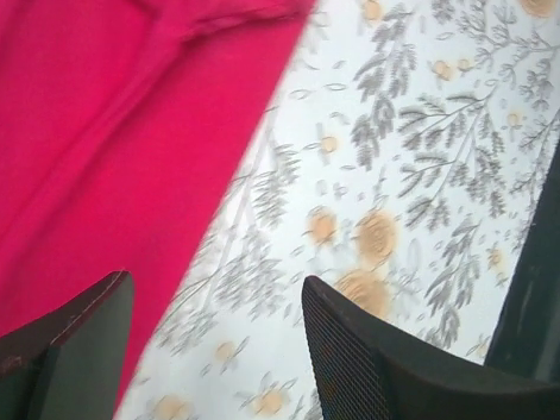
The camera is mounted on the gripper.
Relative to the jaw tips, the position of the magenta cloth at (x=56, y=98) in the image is higher.
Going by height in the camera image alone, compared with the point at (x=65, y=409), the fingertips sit higher.
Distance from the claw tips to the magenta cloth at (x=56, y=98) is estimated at 130 millimeters.
